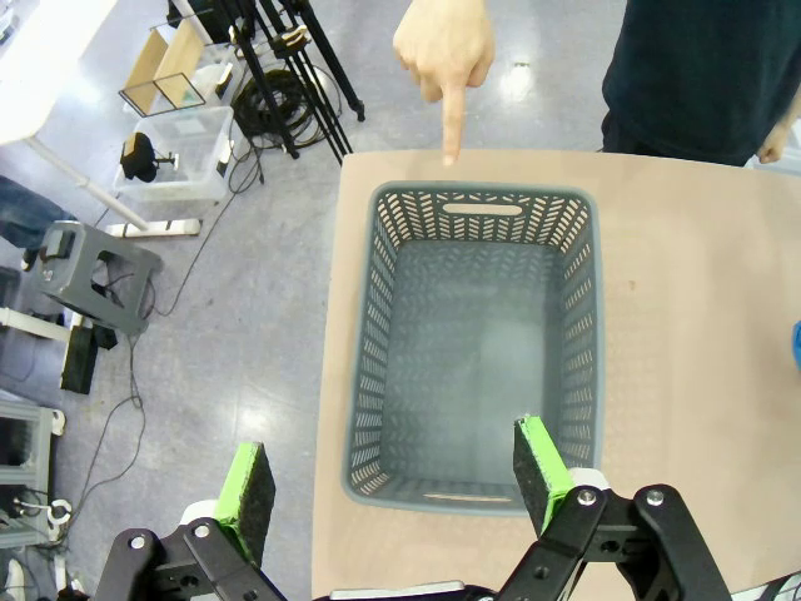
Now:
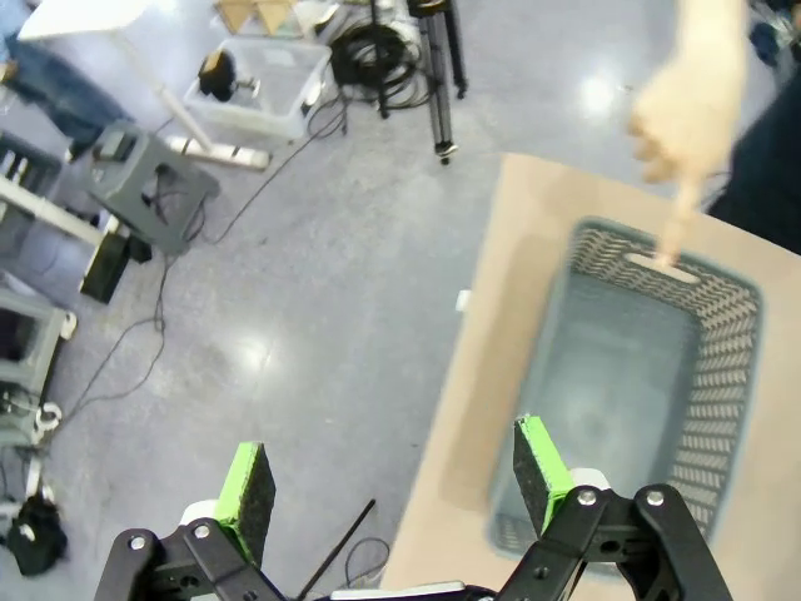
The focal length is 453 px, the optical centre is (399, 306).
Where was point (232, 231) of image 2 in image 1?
[181, 299]
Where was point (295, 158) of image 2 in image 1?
[223, 216]
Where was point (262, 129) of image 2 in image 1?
[188, 198]
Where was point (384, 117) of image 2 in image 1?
[295, 157]
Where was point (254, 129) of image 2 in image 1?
[182, 199]
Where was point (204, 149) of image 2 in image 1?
[141, 229]
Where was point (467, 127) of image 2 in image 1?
[371, 145]
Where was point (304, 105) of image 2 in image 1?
[220, 165]
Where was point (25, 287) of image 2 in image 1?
[12, 395]
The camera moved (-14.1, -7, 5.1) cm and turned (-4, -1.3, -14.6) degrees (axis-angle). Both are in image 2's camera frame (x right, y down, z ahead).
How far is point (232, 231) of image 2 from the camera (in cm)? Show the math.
In image 1: (181, 299)
Lens distortion: too large to triangulate
Estimated depth ≈ 152.8 cm
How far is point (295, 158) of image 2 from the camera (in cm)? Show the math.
In image 1: (223, 216)
Lens distortion: too large to triangulate
Estimated depth ≈ 156.4 cm
